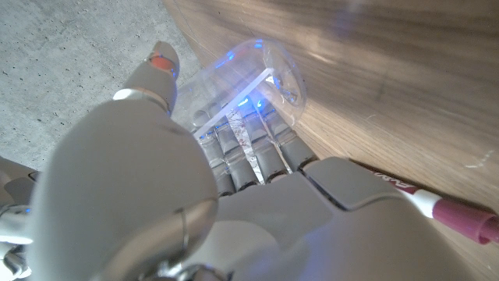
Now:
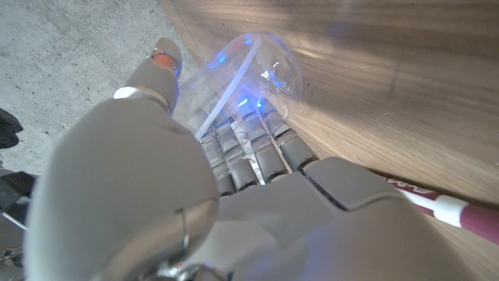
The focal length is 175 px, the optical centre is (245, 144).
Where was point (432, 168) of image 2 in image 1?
[413, 165]
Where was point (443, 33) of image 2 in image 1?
[426, 49]
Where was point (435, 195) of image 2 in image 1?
[414, 189]
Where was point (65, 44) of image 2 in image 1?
[50, 27]
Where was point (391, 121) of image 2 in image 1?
[378, 122]
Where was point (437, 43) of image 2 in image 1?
[421, 58]
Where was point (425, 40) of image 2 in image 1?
[410, 53]
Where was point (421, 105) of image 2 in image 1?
[405, 111]
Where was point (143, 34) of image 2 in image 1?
[134, 16]
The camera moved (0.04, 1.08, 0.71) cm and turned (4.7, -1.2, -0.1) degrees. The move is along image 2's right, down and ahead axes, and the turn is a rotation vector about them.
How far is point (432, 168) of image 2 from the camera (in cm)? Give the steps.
Same point in image 1: (413, 165)
Lens distortion: small
Corrected for the turn = (413, 165) rotated by (-4.7, 1.2, 0.1) degrees = (423, 181)
Parallax in y = 181 - 168 = 13 px
Pixels from centre = 181 - 144 = 37 px
Depth = (focal length * move down - pixels from centre * move ahead) / parallax = (175 * 1.08 - 37 * 0.71) / 13 = (189 - 26.27) / 13 = 162.73 / 13 = 12.5 cm
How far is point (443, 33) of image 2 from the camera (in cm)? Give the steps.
Same point in image 1: (426, 49)
Lens distortion: small, but non-square pixels can throw off triangulation
Depth ≈ 7.7 cm
